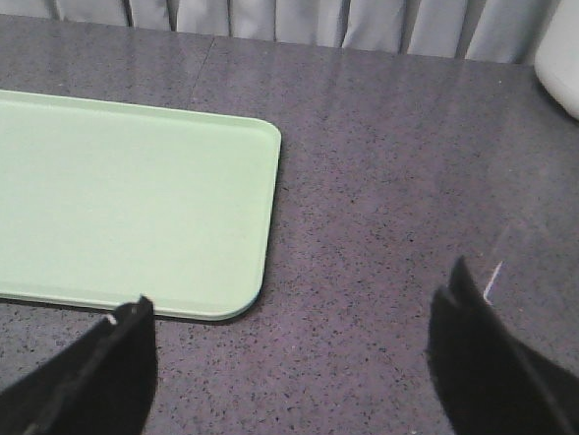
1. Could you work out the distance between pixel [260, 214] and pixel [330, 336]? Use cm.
Around 13.1 centimeters
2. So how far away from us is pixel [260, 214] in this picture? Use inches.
Around 16.8 inches
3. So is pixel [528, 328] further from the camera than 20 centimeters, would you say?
Yes
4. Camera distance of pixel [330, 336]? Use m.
Around 0.344 meters
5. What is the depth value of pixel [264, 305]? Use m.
Around 0.358 meters
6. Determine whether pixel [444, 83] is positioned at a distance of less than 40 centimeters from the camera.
No
